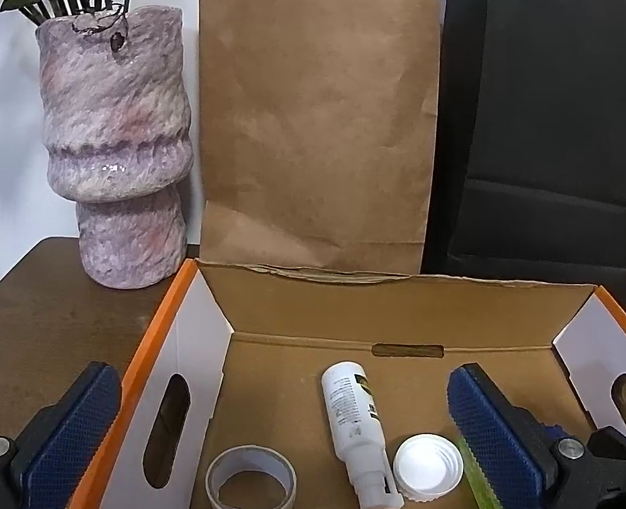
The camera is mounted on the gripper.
Need depth of pixel x=542, y=239 from the camera.
It's 293 millimetres away.
Depth of pixel x=360, y=26 from the viewer?
The depth is 262 millimetres.
How far into the scene is pixel x=154, y=64, counting from the camera?
Roughly 238 millimetres.
How far from the camera would you say pixel x=598, y=261 is?
302 millimetres or so.
Is pixel x=604, y=277 in front of pixel x=485, y=486, as seen from the camera? Yes or no?
no
Estimate the camera's range to pixel x=416, y=353.
Close to 284 millimetres.
How far are pixel x=416, y=353 and pixel x=485, y=486 from each other?
About 127 millimetres, straight-line.
